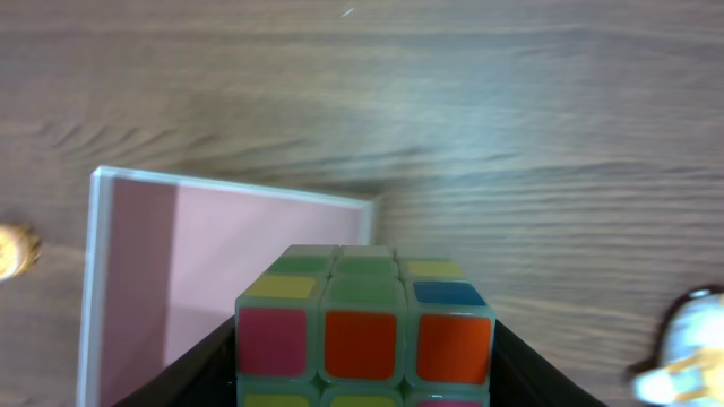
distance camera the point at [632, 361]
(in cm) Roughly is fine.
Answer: 29 cm
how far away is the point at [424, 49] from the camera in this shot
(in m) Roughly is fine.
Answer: 0.30 m
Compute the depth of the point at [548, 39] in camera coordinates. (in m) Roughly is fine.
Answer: 0.29 m
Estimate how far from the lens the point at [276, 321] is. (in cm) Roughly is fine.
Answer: 8 cm
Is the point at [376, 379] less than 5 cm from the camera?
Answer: Nope
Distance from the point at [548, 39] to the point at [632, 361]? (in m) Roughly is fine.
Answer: 0.27 m
